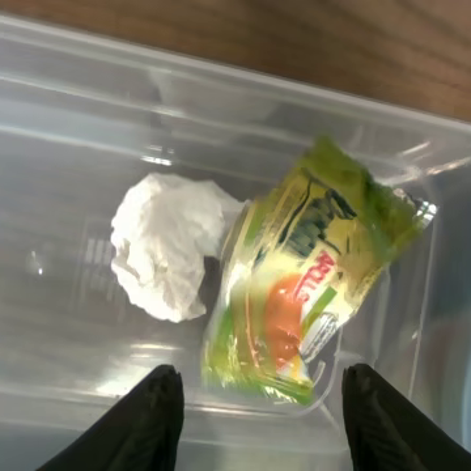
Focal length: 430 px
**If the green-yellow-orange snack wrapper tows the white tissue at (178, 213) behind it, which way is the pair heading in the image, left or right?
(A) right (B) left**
A

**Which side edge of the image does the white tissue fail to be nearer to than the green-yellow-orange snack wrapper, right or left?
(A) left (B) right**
B

